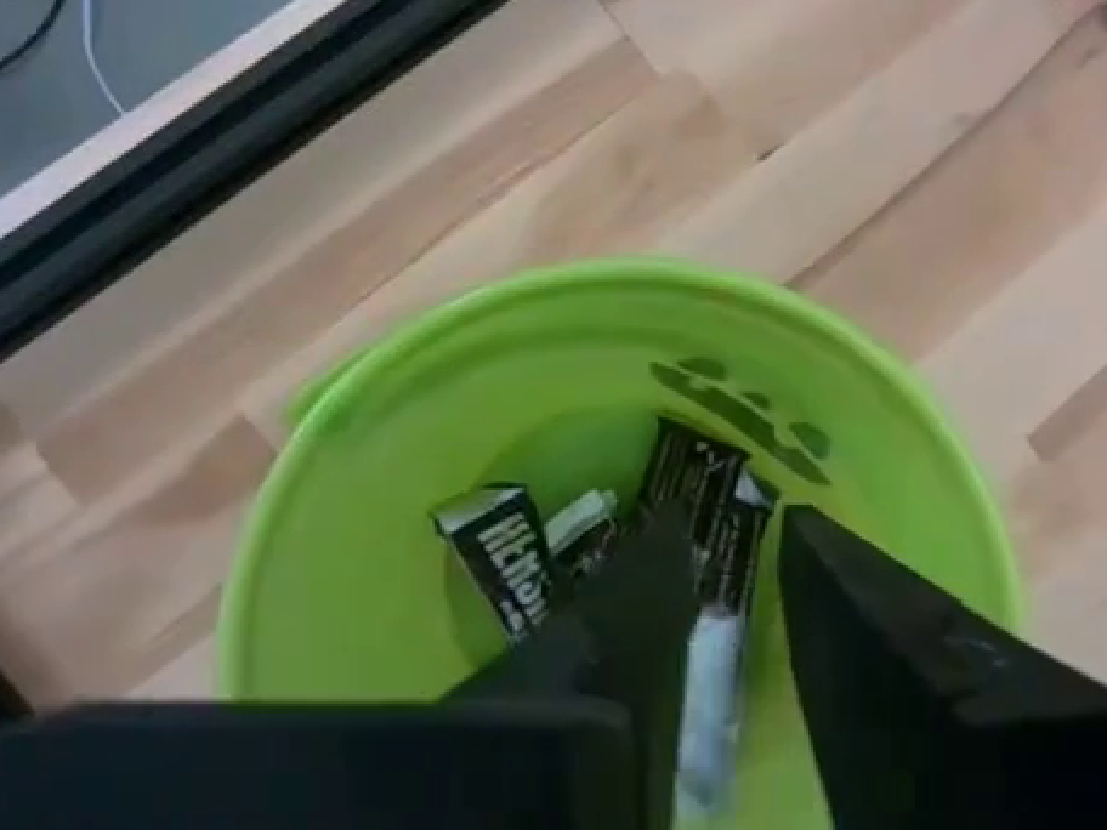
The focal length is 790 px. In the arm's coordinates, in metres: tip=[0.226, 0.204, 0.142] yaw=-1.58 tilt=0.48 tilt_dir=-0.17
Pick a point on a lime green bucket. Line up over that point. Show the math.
Lime green bucket: at (515, 389)
Where the gripper would land: (659, 515)
Offset right in the picture ≈ -0.040 m
Offset up in the picture ≈ 0.033 m
Picture right, in the arm's axes = (cos(yaw), sin(yaw)) = (cos(-1.58), sin(-1.58)) = (-0.009, -1.000)
Picture up, in the arm's axes = (-sin(yaw), cos(yaw)) = (1.000, -0.009)
Move = offset right × picture right + offset up × picture up = -0.040 × (-0.009, -1.000) + 0.033 × (1.000, -0.009) = (0.033, 0.040) m
Target = tip + move = (0.226, 0.204) + (0.033, 0.040) = (0.259, 0.244) m
Distance to move = √(0.033² + 0.040²) = 0.052 m
Already lined up (within 0.02 m)? 0.052 ≥ 0.02, so no
